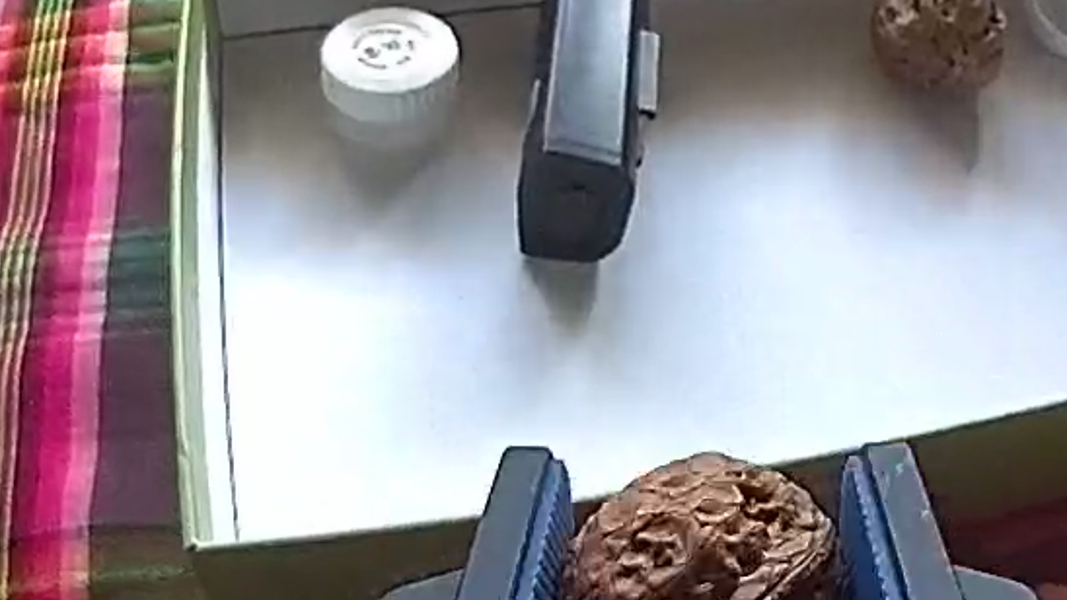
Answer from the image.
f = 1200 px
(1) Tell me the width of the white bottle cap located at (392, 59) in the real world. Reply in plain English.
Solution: Width-wise, the white bottle cap located at (392, 59) comes in at 1.0 inches.
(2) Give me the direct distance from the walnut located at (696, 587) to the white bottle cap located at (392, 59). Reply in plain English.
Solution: Taking depth into account, the walnut located at (696, 587) and the white bottle cap located at (392, 59) are 5.7 inches apart.
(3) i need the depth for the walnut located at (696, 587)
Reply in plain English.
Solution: Judging by eye, the walnut located at (696, 587) is 4.0 inches from the camera.
